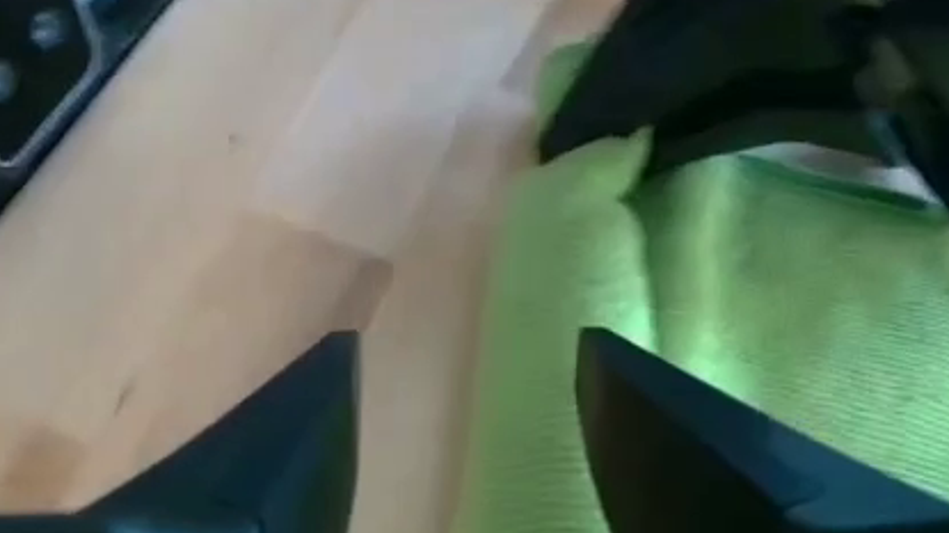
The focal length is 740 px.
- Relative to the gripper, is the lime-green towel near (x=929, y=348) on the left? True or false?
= False.
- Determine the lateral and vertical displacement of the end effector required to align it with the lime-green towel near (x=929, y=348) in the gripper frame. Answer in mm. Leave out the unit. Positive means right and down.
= 119, 34
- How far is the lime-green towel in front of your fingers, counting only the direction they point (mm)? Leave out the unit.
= 63
